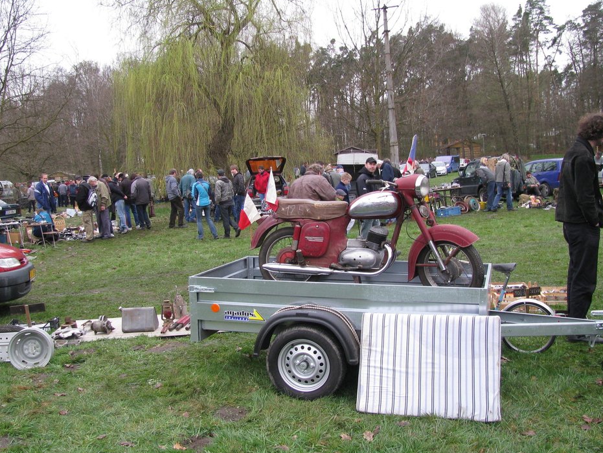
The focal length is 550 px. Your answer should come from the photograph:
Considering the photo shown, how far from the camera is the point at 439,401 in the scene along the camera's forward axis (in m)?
3.76

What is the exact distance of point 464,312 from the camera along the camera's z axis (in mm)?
3893

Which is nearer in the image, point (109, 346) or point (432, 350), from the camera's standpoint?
point (432, 350)

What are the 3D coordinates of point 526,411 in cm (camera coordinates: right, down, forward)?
(156, 129, 381)

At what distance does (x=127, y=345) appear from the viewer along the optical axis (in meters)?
5.89

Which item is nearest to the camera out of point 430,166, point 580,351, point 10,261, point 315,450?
point 315,450

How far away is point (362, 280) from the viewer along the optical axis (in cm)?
568

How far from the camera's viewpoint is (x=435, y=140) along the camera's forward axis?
53056mm

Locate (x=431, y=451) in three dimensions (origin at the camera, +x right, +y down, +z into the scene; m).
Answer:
(0.79, 1.38, 3.35)

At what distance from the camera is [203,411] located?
13.6ft

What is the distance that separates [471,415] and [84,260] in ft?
35.4

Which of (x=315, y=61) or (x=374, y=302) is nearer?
(x=374, y=302)

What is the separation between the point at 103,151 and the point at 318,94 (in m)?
26.0

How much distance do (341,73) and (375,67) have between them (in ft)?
12.5

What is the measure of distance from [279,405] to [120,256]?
9622 mm

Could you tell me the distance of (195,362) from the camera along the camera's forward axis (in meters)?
5.23

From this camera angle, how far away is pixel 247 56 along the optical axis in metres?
19.7

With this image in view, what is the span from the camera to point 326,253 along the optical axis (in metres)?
5.58

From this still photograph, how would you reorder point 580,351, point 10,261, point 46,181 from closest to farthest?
1. point 580,351
2. point 10,261
3. point 46,181

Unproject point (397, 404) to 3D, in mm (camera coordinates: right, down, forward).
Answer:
(672, 1244, 3839)

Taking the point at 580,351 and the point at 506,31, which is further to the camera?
the point at 506,31

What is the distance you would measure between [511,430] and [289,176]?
1724 cm

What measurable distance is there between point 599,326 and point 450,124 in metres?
48.3
